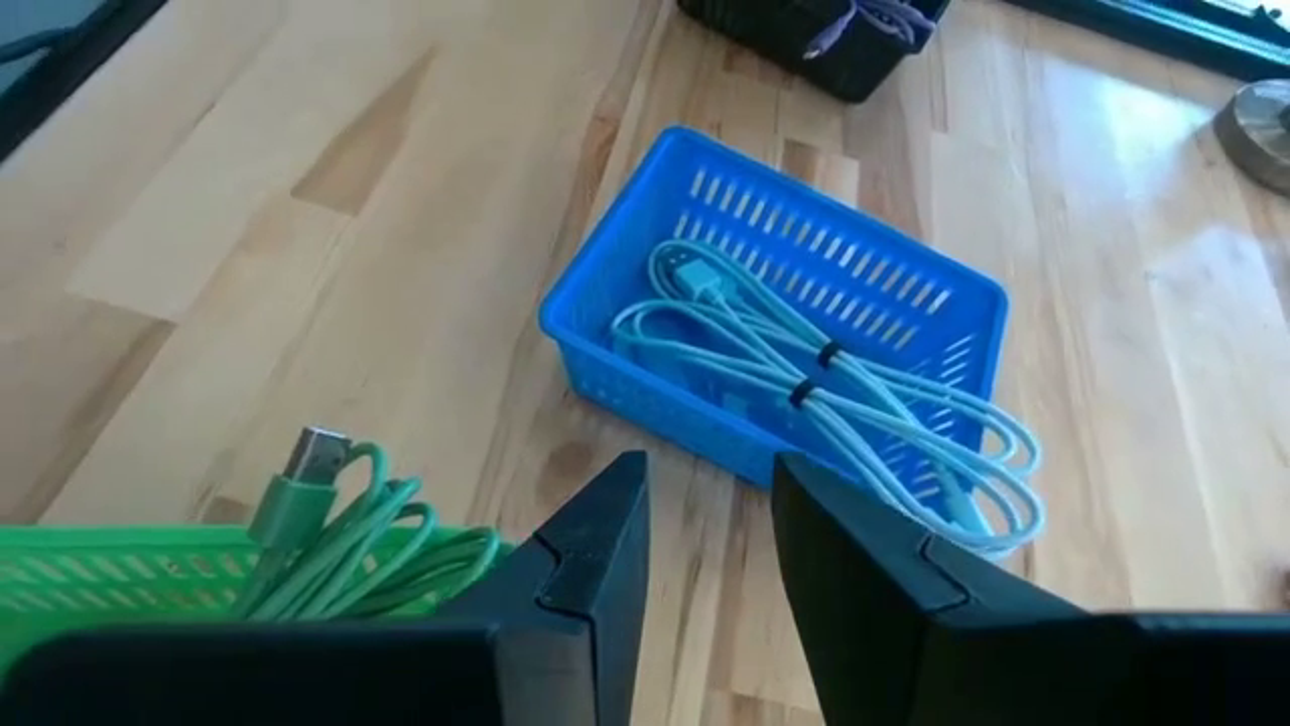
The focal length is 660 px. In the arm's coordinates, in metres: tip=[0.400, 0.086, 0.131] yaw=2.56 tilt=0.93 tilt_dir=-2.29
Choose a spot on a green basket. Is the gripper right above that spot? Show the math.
Green basket: pixel (87, 577)
Going straight down, the gripper lands at: (617, 628)
Gap right in the image ≈ -0.146 m
Gap up in the image ≈ 0.001 m
Image right, in the arm's axes = (cos(yaw), sin(yaw)) = (cos(2.56), sin(2.56)) = (-0.836, 0.549)
Image up, in the arm's axes = (-sin(yaw), cos(yaw)) = (-0.549, -0.836)
Move = gap right * image right + gap up * image up = -0.146 * (-0.836, 0.549) + 0.001 * (-0.549, -0.836) = (0.122, -0.081) m
Goal = tip + move = (0.400, 0.086) + (0.122, -0.081) = (0.522, 0.005) m
Distance to move = sqrt(0.122^2 + (-0.081)^2) = 0.146 m
Lined up (within 0.02 m)? 0.146 >= 0.02, so no
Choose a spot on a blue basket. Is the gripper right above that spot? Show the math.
Blue basket: pixel (889, 295)
Going straight down, the gripper lands at: (617, 628)
Gap right in the image ≈ 0.110 m
Gap up in the image ≈ 0.133 m
Image right, in the arm's axes = (cos(yaw), sin(yaw)) = (cos(2.56), sin(2.56)) = (-0.836, 0.549)
Image up, in the arm's axes = (-sin(yaw), cos(yaw)) = (-0.549, -0.836)
Move = gap right * image right + gap up * image up = 0.110 * (-0.836, 0.549) + 0.133 * (-0.549, -0.836) = (-0.165, -0.051) m
Goal = tip + move = (0.400, 0.086) + (-0.165, -0.051) = (0.235, 0.035) m
Distance to move = sqrt((-0.165)^2 + (-0.051)^2) = 0.173 m
Lined up (within 0.02 m)? 0.173 >= 0.02, so no
